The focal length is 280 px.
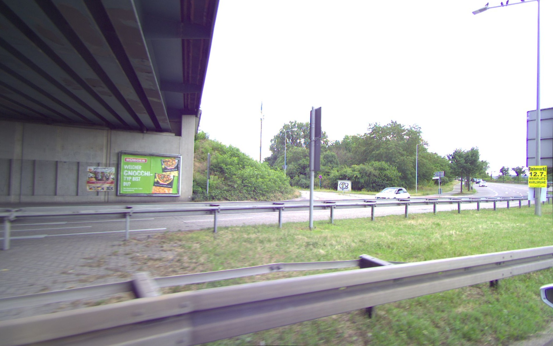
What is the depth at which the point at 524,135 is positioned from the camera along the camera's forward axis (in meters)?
15.7

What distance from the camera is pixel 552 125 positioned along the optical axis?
47.9ft

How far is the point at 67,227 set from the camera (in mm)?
8748

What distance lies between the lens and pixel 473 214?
1298 centimetres

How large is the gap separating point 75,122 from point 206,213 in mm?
16678

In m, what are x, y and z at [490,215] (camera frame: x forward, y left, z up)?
(12.29, -9.18, -1.68)

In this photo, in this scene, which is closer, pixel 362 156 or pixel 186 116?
pixel 186 116

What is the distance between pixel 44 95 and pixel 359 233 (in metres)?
14.9

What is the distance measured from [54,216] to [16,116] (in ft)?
53.1

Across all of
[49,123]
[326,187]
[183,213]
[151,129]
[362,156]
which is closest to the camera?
[183,213]

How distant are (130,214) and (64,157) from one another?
1434 cm

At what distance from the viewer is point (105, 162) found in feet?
59.6

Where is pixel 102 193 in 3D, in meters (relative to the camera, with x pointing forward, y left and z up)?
(18.06, 11.22, -1.12)

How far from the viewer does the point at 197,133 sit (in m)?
30.3

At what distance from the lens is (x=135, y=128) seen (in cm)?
1971

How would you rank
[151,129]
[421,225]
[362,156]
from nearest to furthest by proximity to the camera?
[421,225] → [151,129] → [362,156]

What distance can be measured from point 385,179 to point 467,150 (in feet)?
47.5

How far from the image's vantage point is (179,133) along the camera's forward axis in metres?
20.1

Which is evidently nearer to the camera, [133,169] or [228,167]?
[133,169]

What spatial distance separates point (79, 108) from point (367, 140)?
58.6m

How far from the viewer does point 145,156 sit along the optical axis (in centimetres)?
1905

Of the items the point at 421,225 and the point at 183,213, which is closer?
the point at 183,213

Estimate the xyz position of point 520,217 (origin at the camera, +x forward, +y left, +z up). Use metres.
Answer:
(11.03, -9.39, -1.58)
